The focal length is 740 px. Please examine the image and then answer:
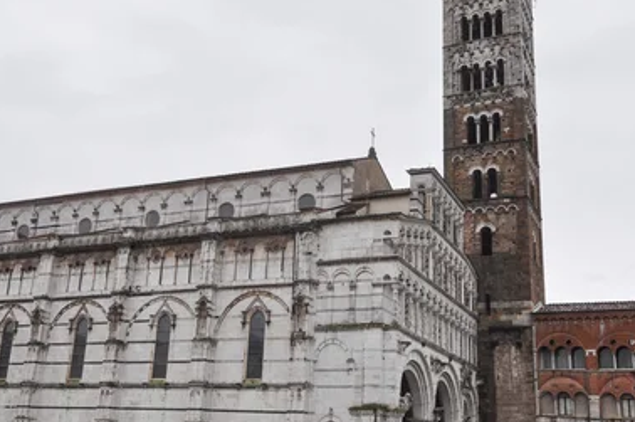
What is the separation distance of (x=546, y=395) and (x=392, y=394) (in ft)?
53.3

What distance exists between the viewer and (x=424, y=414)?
37.3m

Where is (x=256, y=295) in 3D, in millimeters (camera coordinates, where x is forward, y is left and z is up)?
(37583, 3120, -4267)

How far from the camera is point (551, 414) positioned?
44.8 meters

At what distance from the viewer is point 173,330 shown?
38739 millimetres

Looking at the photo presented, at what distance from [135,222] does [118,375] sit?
36.0ft

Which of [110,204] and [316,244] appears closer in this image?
[316,244]

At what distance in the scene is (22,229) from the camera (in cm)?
5002

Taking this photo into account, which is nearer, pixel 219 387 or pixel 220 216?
pixel 219 387

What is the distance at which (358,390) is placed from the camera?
33.6 metres

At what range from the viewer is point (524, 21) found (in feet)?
181

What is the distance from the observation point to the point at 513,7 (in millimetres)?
53179

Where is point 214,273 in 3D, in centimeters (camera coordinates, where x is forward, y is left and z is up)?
(3862, 541, -326)

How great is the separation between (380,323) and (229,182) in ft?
49.7

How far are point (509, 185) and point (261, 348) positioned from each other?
21.4 metres

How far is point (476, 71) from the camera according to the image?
53369 millimetres

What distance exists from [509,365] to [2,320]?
30.9 meters

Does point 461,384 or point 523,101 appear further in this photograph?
point 523,101

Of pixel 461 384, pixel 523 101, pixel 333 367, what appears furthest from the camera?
pixel 523 101

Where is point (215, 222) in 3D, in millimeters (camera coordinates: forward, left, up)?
(39372, 5425, -631)

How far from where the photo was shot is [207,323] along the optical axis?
37.6 m

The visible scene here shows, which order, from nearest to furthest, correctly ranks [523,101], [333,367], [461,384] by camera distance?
1. [333,367]
2. [461,384]
3. [523,101]

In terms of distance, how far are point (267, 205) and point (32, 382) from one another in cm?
1642
